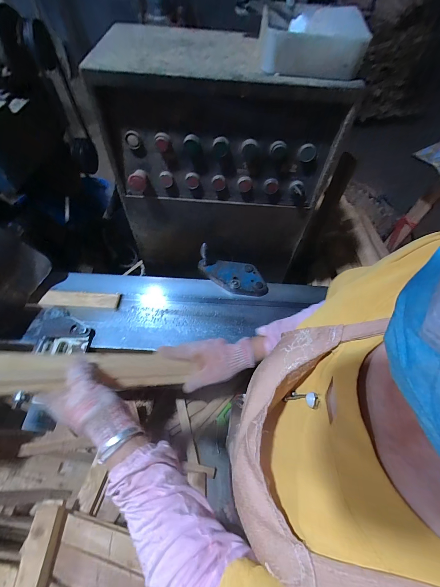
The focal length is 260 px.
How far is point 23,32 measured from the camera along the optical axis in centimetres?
57.9

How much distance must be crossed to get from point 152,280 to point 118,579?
23.99 inches

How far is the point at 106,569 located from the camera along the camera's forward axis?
1.593 feet

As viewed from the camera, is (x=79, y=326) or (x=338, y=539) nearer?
(x=338, y=539)

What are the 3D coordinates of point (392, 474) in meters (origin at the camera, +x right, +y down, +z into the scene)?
(0.113, 0.118, 0.169)

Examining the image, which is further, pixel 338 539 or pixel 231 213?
pixel 231 213

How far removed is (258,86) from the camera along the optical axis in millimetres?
409

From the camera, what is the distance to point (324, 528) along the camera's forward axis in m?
0.182

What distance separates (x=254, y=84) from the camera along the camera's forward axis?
0.407 metres

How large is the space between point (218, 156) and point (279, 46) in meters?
0.182

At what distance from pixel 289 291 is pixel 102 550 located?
67.4 centimetres

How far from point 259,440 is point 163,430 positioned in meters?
1.094

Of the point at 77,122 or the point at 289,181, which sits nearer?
the point at 289,181

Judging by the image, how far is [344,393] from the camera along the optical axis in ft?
0.743

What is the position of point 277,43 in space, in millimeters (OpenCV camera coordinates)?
(85, -370, 383)

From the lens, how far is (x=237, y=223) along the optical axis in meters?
0.655

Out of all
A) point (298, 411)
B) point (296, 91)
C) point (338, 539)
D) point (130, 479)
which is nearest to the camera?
point (338, 539)

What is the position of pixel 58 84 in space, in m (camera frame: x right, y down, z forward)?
(-0.431, -0.557, 0.690)

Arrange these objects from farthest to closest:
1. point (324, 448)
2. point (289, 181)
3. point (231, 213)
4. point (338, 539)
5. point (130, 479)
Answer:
1. point (231, 213)
2. point (289, 181)
3. point (130, 479)
4. point (324, 448)
5. point (338, 539)

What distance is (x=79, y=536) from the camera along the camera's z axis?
50.2 cm

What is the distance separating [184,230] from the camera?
68.6 centimetres

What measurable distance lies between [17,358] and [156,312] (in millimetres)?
343

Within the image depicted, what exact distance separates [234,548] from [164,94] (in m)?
0.641
